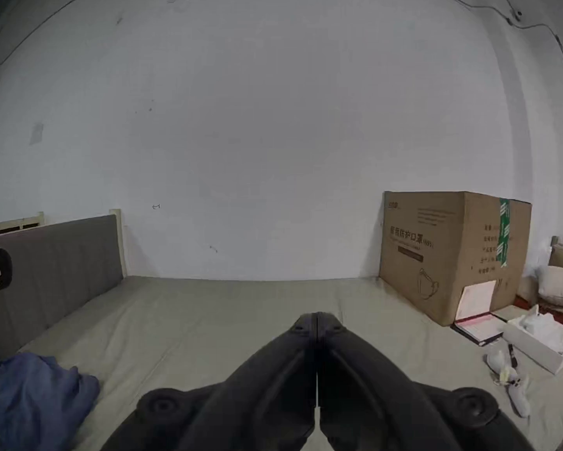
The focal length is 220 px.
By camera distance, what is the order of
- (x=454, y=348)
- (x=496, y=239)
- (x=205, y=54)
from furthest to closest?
1. (x=205, y=54)
2. (x=496, y=239)
3. (x=454, y=348)

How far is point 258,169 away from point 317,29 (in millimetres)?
930

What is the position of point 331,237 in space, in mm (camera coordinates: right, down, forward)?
(261, 64, 1145)

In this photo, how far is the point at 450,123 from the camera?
1024 mm

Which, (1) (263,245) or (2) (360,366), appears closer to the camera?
(2) (360,366)

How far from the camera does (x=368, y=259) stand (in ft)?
3.840

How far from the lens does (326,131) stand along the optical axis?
1.067 metres

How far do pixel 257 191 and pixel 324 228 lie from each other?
39.3 centimetres

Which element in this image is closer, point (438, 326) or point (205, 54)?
point (438, 326)

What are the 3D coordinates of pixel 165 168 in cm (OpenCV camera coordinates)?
(-63.0, -29.9, 107.1)

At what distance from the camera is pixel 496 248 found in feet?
1.833

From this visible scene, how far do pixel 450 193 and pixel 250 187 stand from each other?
88.6 centimetres

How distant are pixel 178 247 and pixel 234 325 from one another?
61.1 cm

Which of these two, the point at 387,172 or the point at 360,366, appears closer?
the point at 360,366

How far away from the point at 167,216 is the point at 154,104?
25.18 inches

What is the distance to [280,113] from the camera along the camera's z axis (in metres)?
1.051

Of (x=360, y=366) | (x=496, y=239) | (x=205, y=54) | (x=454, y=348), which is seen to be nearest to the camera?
(x=360, y=366)

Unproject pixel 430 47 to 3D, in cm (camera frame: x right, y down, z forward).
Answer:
(95.3, -122.9, 93.9)

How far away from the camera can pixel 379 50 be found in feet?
3.201

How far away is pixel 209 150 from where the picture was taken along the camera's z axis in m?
1.067

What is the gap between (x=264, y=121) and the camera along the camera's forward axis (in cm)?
105.6

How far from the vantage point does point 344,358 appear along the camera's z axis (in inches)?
2.71

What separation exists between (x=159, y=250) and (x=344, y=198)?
1043 millimetres
